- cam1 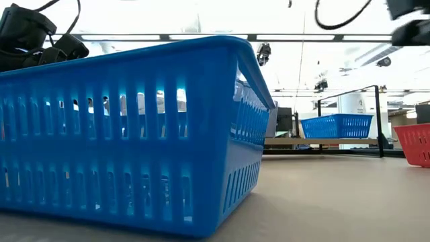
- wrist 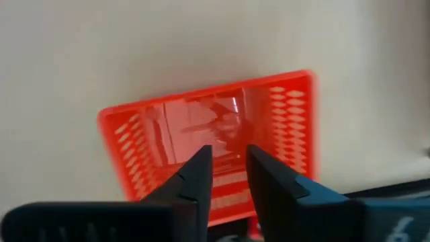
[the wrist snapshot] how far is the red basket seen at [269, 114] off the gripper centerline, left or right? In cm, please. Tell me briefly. Around 4.2 cm to the right.
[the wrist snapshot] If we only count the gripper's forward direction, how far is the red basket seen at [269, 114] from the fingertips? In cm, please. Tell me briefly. 10.6 cm ahead.
